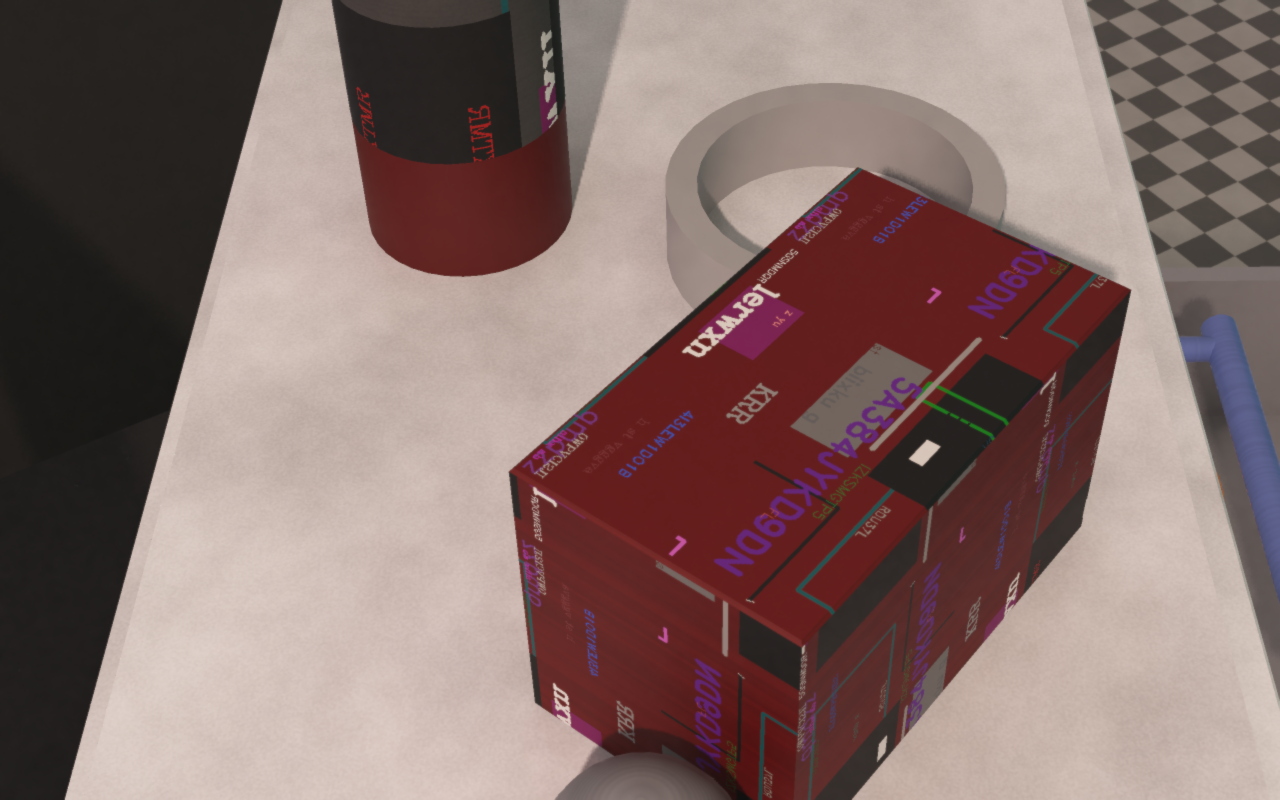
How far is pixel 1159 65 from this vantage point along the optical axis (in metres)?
2.673

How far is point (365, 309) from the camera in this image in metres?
0.518

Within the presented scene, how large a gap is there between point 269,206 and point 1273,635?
39.5 centimetres

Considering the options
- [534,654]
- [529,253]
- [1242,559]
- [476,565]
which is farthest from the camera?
[1242,559]

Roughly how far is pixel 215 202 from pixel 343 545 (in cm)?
72.5

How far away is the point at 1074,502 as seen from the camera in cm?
43.9

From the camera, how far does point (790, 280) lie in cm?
40.4

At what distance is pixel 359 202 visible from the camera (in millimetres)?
552

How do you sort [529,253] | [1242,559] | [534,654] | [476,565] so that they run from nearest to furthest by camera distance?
[534,654] → [476,565] → [529,253] → [1242,559]

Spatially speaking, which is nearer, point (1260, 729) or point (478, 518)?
point (1260, 729)

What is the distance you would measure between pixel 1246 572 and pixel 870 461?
0.392m

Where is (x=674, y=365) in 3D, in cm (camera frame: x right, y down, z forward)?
(0.7, -0.7, 38.6)

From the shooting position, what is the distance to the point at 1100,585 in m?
0.442

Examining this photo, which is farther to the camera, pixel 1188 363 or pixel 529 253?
pixel 1188 363

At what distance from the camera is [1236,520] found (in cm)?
72.5

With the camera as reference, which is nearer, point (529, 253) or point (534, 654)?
point (534, 654)

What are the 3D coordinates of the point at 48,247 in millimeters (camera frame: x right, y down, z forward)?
(-348, -90, 1096)

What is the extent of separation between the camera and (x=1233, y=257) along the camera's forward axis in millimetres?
2374

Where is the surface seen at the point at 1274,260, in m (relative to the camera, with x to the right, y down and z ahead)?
(0.807, -0.177, 2.367)

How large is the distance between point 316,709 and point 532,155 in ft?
0.549

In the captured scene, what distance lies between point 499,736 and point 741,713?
0.075 metres

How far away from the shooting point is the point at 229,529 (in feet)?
1.516

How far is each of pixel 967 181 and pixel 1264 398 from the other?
0.294m
